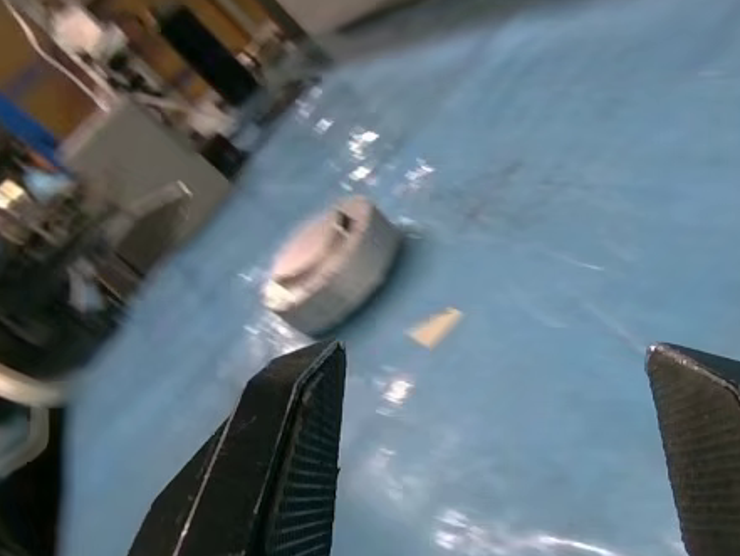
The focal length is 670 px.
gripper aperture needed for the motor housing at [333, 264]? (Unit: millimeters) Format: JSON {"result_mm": 87}
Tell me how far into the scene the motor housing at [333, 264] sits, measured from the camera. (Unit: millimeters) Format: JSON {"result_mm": 387}
